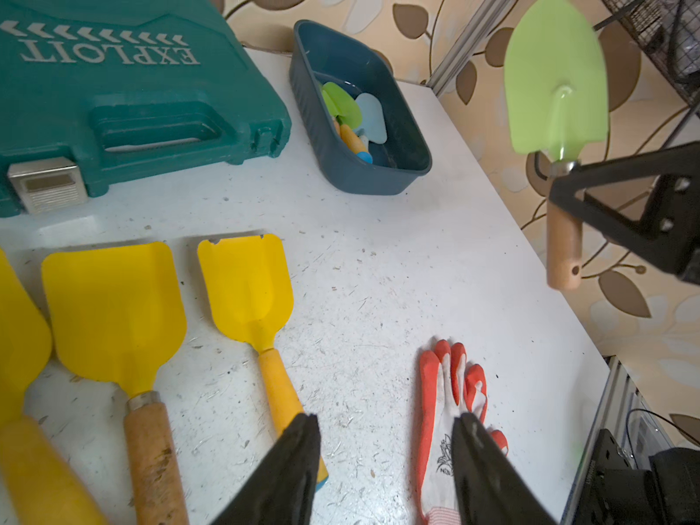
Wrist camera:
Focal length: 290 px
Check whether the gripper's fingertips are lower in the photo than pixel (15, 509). No.
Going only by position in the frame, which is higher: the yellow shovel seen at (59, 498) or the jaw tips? The jaw tips are higher in the frame.
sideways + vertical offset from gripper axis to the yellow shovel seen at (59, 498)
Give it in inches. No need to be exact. Go 7 inches left and 3 inches down.
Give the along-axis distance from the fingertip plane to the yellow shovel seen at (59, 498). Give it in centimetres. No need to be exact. 2 centimetres from the fingertips.
